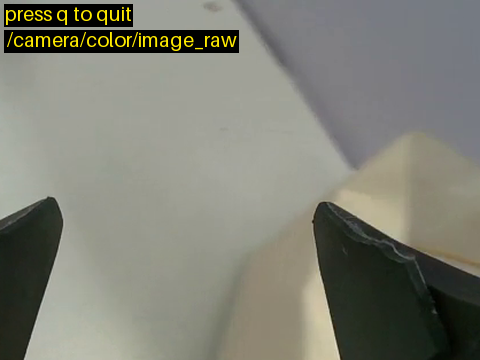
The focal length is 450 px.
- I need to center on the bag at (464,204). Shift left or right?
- right
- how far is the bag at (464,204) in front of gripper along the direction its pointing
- about 5.3 in
